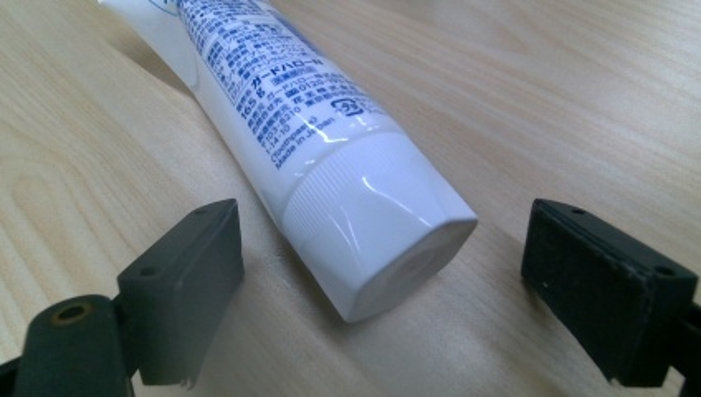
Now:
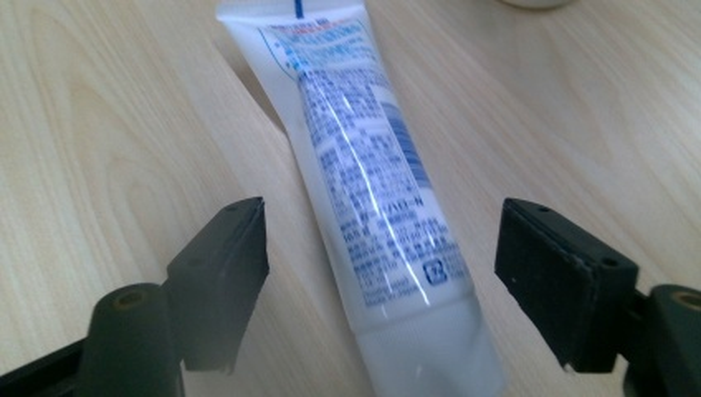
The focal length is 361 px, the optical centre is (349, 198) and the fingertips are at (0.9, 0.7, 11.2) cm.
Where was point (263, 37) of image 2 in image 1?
out of view
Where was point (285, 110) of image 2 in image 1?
[182, 64]
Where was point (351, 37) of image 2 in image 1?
out of view
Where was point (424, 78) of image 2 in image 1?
[323, 26]
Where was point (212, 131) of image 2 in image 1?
[111, 111]
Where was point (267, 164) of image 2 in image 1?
[176, 128]
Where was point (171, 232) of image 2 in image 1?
[67, 218]
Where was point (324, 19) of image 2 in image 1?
out of view
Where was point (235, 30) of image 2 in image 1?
[115, 4]
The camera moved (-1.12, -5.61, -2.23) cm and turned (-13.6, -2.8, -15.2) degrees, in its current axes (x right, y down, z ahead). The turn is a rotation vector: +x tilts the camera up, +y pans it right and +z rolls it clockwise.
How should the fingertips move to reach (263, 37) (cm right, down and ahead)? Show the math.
Same point in image 1: out of view, so can't triangulate
Estimated depth: about 12.8 cm
Right of the camera = (x - centre x) * depth / focal length = (263 - 349) * 12.8 / 361 = -3.0 cm
Down from the camera = (y - centre y) * depth / focal length = (37 - 198) * 12.8 / 361 = -5.7 cm
From the fingertips = (right, down, depth) - fingertips = (-3.0, -5.7, 12.8) - (0.9, 0.7, 11.2) = (-3.9, -6.4, 1.6) cm
Between the fingers? no
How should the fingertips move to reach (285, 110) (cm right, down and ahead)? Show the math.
Same point in image 1: (182, 64)
Lens distortion: small
With the camera's turn undone = (182, 64) rotated by (13.6, 2.8, 15.2) degrees = (238, -85)
Disparity in y = -85 - 110 = -195 px
Pixels from centre = -85 - 198 = -283 px
Depth = (focal length * move down - pixels from centre * move ahead) / disparity = (361 * (-5.61) - (-283) * (-2.23)) / (-195) = (-2025.21 - 631.09) / (-195) = -2656.3 / (-195) = 13.6 cm
Right of the camera = (x - centre x) * depth / focal length = (285 - 349) * 13.6 / 361 = -2.4 cm
Down from the camera = (y - centre y) * depth / focal length = (110 - 198) * 13.6 / 361 = -3.3 cm
From the fingertips = (right, down, depth) - fingertips = (-2.4, -3.3, 13.6) - (0.9, 0.7, 11.2) = (-3.3, -4.0, 2.4) cm
Between the fingers? no
